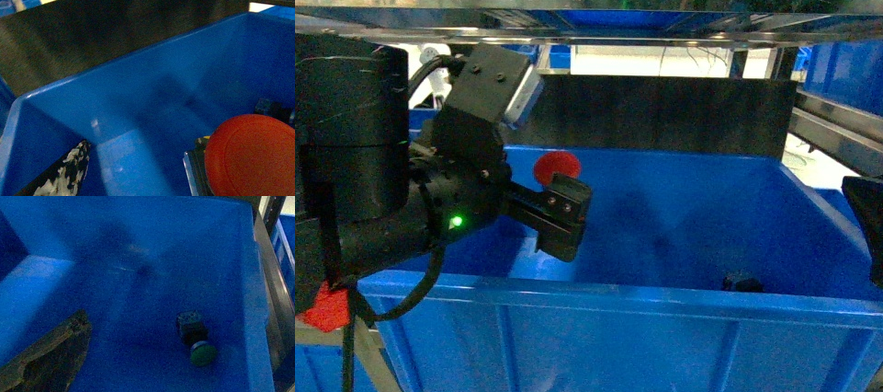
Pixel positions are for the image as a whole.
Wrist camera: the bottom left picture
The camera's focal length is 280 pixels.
Would moving the gripper 10 centimeters in its pointing direction leave it still before the green button at pixel x=202, y=351? Answer yes or no.
Answer: Yes
Q: lateral offset of the green button at pixel x=202, y=351 from the end effector's fingertips. Answer in cm. Number only. Count right as positive.
Answer: +2.1
